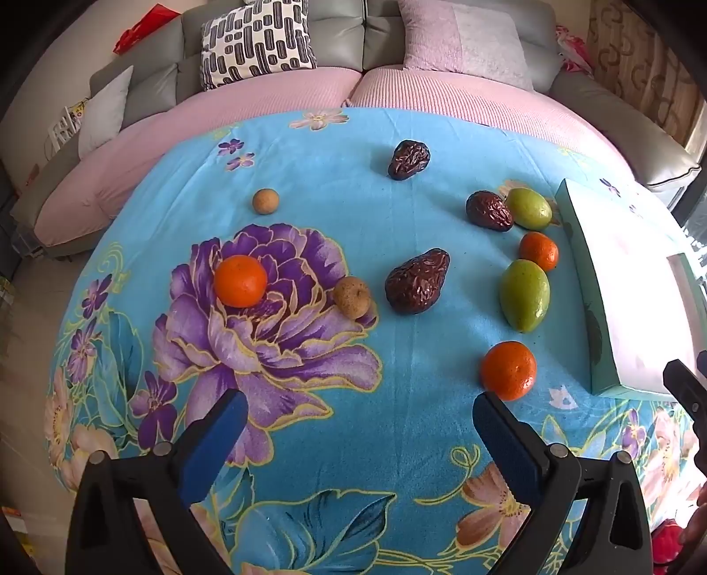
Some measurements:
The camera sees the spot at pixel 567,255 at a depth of 20.2 cm.
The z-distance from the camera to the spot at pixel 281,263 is 20.2 cm.
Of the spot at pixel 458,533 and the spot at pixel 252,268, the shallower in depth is the spot at pixel 458,533.
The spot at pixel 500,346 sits 14.5 cm from the camera.
